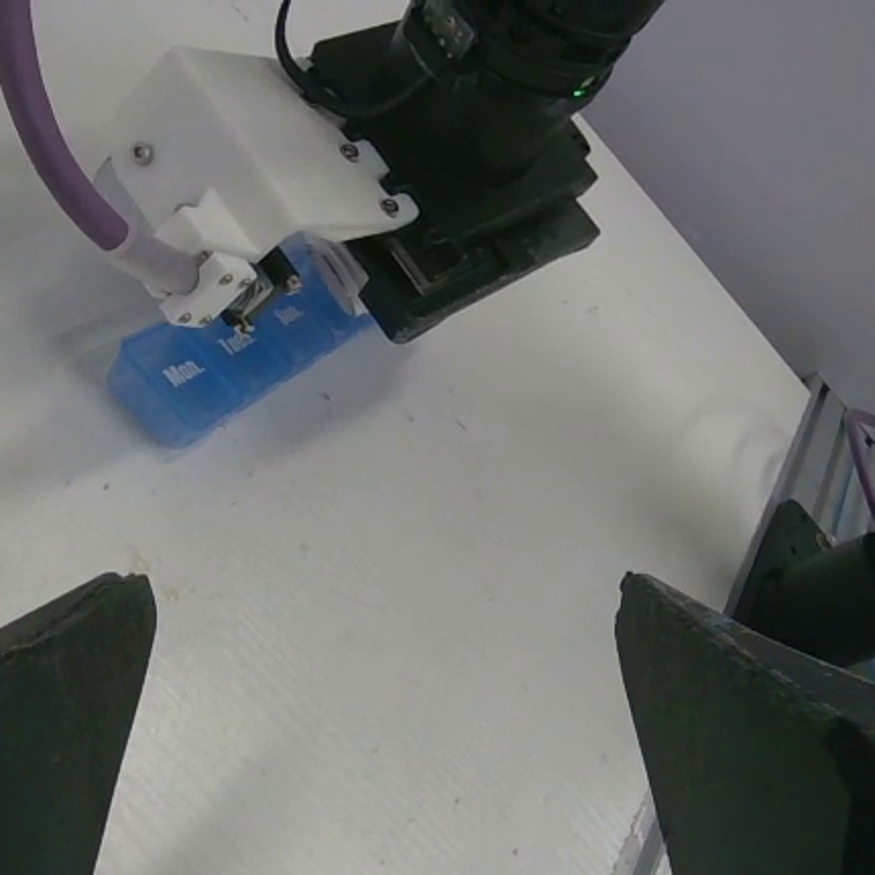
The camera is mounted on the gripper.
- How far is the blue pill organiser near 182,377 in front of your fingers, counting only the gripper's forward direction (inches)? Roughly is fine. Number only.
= 5
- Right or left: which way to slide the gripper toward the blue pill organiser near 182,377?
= left
